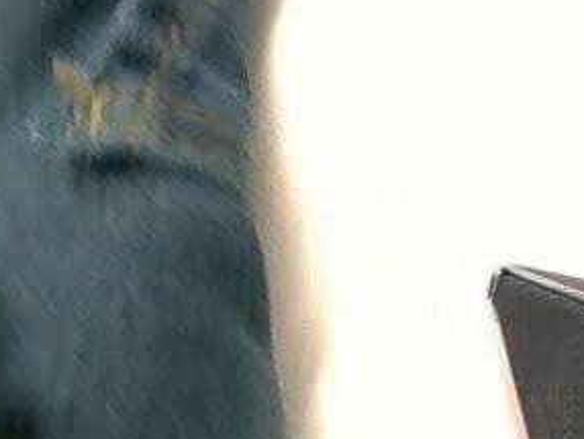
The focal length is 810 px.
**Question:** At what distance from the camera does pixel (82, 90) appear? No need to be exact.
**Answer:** 10cm.

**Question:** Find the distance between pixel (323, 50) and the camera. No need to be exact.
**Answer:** 12cm.

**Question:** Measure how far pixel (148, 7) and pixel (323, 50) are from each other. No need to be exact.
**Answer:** 3cm.

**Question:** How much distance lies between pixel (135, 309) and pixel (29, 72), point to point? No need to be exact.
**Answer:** 4cm.

